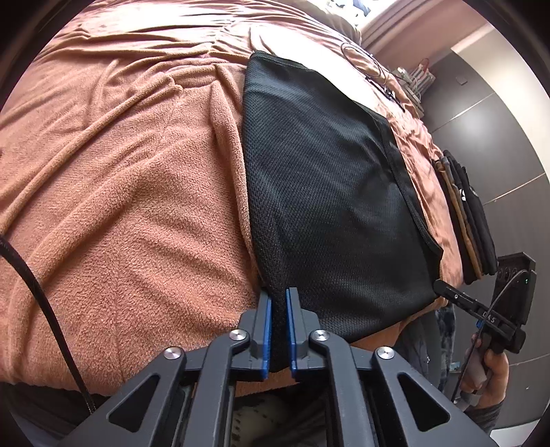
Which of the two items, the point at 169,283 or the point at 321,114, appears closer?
the point at 169,283

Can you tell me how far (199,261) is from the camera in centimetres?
10.8

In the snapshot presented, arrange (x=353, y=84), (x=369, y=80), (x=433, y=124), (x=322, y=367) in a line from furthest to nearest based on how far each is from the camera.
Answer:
(x=433, y=124)
(x=369, y=80)
(x=353, y=84)
(x=322, y=367)

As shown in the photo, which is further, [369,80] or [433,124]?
[433,124]

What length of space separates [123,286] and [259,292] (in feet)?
0.249

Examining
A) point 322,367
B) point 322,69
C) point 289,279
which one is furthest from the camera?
point 322,69

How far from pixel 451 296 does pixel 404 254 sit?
0.105m

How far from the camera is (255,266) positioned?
0.393 ft

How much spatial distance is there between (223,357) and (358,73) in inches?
28.61

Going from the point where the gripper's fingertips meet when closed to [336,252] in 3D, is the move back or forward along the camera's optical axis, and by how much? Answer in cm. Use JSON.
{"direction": "forward", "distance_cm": 2.2}

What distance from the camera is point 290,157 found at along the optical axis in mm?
158

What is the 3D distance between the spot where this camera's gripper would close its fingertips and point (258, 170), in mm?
81

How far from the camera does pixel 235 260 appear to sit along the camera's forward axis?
0.387ft

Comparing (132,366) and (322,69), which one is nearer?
(132,366)

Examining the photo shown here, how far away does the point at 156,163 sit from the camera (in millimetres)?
110

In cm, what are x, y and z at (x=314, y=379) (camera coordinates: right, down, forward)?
(1.4, 5.2, 6.3)

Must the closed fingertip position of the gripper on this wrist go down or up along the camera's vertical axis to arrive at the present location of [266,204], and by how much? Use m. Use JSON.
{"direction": "up", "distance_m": 0.055}

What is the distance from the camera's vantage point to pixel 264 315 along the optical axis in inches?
3.64

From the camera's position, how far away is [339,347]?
0.069 metres

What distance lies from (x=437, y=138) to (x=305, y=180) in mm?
1714

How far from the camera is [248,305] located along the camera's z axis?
0.369ft

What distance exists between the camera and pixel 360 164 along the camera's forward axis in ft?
0.679

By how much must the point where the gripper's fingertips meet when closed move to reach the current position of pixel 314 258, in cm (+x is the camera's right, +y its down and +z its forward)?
(2.7, -2.0, 1.0)

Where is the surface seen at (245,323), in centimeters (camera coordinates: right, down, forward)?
(-1.3, 3.8, 8.8)

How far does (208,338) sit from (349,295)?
102 millimetres

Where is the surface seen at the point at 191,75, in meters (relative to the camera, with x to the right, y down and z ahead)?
(-0.081, -0.156, 0.147)

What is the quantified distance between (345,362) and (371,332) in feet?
0.364
